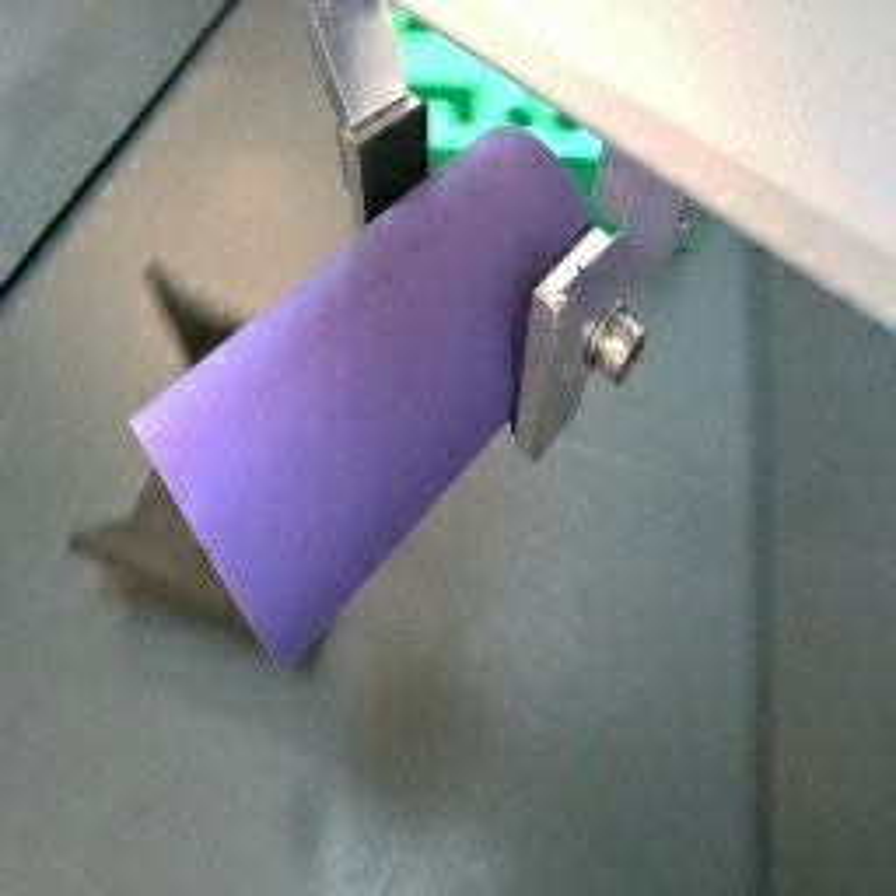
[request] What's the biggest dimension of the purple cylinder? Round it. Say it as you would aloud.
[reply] Three inches.
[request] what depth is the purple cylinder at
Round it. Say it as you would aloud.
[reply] Four inches.
